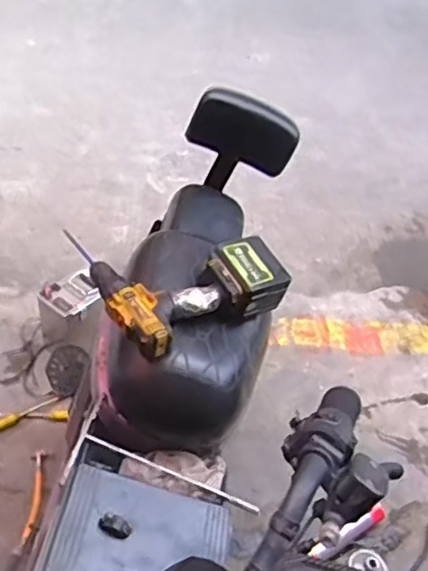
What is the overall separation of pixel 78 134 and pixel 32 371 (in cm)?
117.1

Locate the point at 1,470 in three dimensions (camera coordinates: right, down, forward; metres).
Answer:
(-0.535, 0.464, 1.567)

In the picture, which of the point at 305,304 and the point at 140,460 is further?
the point at 305,304

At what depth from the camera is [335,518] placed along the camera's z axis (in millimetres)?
547

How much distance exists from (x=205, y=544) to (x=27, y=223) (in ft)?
5.337

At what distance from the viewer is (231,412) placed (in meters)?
0.972

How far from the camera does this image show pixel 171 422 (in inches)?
38.16

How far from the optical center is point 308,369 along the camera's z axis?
192.3 cm

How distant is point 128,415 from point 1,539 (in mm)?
726

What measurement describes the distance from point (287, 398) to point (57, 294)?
2.287 feet

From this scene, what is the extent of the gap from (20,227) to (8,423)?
78.7cm

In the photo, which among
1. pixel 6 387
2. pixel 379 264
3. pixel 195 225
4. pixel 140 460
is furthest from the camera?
pixel 379 264

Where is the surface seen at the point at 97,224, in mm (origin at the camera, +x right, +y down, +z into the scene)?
(-420, -217, 2315)

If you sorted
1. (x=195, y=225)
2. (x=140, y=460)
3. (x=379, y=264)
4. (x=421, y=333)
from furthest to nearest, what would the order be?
(x=379, y=264)
(x=421, y=333)
(x=195, y=225)
(x=140, y=460)

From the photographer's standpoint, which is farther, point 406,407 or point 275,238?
point 275,238

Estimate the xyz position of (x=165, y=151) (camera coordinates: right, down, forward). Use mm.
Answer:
(-192, -525, 2569)

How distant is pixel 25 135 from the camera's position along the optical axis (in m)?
2.538

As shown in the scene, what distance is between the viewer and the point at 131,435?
976mm

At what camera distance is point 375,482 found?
551 mm

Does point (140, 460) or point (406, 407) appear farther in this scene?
point (406, 407)

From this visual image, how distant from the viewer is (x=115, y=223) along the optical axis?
7.608 ft

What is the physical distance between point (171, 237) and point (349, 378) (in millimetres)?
955

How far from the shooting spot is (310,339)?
200.4 centimetres
